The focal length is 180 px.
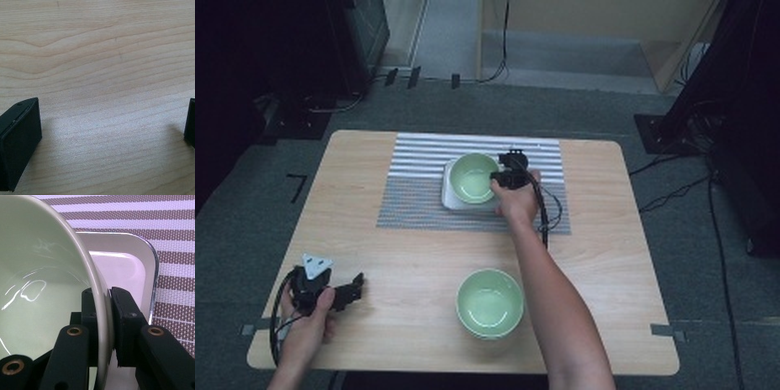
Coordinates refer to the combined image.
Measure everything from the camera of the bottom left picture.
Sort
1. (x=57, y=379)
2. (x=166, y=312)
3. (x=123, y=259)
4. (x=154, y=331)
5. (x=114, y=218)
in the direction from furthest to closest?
(x=114, y=218) → (x=123, y=259) → (x=166, y=312) → (x=154, y=331) → (x=57, y=379)

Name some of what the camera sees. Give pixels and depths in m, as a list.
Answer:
- plate (130, 264): 0.152 m

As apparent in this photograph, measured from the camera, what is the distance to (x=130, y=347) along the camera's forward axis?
0.247 ft

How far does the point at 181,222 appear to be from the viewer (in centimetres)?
16.1

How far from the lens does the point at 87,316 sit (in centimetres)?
7.7

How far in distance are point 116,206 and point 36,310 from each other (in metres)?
0.130

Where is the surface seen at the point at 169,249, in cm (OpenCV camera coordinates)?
(5.9, -3.6, 15.4)

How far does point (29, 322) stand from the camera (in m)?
0.158

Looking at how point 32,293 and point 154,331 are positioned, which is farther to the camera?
point 32,293

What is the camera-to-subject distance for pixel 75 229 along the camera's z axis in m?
0.189

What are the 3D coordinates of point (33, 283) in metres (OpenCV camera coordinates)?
(-0.060, -0.008, 0.166)

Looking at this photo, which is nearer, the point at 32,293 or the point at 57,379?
the point at 57,379

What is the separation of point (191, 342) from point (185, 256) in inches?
2.63

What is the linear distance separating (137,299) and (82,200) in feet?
0.437

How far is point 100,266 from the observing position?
0.158 metres

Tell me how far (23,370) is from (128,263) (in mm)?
119

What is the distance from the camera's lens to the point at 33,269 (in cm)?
16.5

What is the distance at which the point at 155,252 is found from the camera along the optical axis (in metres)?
0.135
